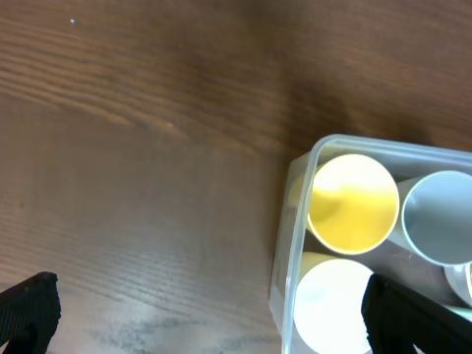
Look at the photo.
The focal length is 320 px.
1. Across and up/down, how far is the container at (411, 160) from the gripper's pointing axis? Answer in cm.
16.7 to the right, 3.0 down
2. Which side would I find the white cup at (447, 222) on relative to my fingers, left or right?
right
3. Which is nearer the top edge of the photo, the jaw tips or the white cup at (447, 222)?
the white cup at (447, 222)
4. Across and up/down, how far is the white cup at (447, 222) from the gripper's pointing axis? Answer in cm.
21.6 to the right, 8.9 down
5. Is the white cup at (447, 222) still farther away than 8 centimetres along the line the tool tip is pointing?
yes
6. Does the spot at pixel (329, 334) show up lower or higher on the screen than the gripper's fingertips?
lower
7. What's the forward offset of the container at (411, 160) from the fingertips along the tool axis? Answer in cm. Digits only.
16.8
